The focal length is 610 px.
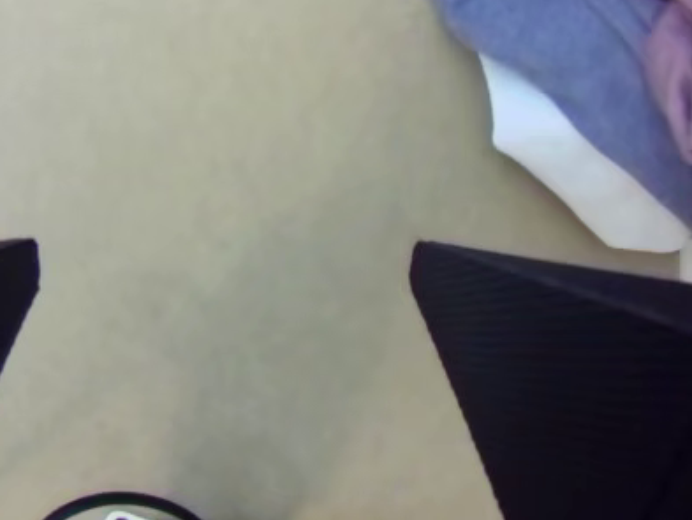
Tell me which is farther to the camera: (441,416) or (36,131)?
(441,416)

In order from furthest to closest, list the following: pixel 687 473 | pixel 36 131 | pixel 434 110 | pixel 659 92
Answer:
pixel 434 110 > pixel 36 131 > pixel 659 92 > pixel 687 473

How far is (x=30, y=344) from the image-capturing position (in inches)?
10.94

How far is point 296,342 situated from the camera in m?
0.306

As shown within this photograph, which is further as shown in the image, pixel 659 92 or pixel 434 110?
pixel 434 110

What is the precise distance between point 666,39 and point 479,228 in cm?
14.0

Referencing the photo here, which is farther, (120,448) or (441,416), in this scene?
(441,416)

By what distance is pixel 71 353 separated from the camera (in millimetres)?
283

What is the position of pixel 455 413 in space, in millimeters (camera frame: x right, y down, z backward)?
(62, 87, -327)

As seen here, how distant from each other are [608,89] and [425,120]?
10.1 cm

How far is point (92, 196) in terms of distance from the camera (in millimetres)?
279

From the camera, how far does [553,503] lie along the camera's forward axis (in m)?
0.078

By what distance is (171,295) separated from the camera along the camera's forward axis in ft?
0.955

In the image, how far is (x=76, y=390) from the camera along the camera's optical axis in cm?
28.5

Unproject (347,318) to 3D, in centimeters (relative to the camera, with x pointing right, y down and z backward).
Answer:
(0.1, 3.0, -31.0)

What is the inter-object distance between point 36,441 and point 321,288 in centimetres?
17.1

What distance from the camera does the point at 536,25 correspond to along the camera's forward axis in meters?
0.260

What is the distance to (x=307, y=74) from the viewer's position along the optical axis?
0.297 meters

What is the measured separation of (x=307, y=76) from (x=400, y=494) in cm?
23.4

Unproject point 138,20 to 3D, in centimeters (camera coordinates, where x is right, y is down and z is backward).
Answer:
(-10.5, -12.0, -27.7)

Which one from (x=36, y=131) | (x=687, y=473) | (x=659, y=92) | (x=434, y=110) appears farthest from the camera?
(x=434, y=110)

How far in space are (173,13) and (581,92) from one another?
0.677ft

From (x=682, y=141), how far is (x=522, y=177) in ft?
0.380
